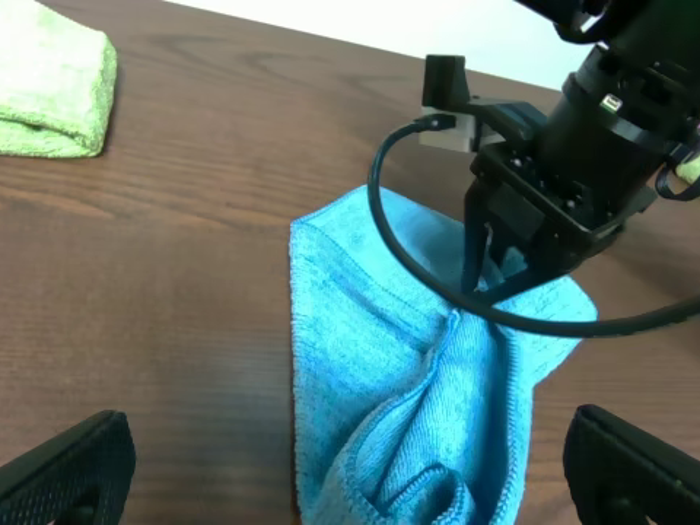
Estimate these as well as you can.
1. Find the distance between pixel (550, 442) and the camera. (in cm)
28.6 centimeters.
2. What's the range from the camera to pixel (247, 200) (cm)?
34.5 centimeters.
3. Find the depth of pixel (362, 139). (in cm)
44.8 centimeters.
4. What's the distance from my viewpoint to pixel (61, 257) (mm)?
267 millimeters.
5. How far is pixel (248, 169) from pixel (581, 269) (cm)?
29.4 centimeters.
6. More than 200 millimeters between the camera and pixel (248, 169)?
Yes.
